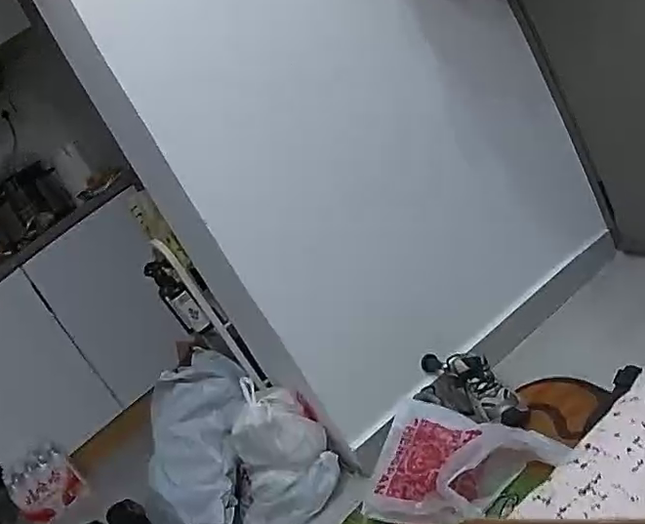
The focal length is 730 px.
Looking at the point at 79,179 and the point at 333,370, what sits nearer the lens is the point at 333,370.
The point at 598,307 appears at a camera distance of 164 centimeters.
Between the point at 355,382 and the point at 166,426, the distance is 45 centimeters.
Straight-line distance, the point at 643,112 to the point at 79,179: 188 centimeters.
